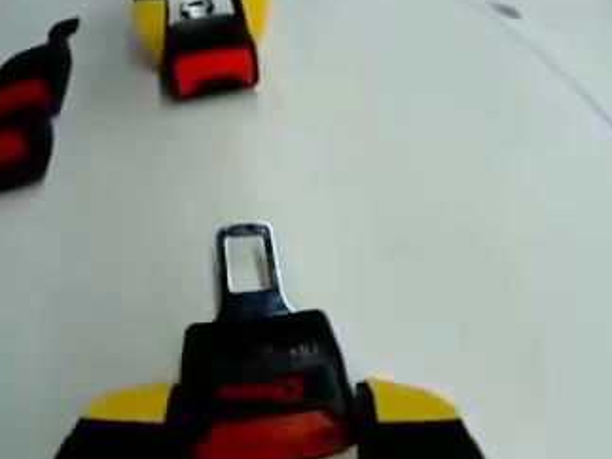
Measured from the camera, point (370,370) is 133mm away.
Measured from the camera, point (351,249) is 161mm away.
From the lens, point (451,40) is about 275mm away.
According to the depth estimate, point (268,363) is 110mm from the camera.
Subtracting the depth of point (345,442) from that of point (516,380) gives 32mm.
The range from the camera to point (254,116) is 205mm.
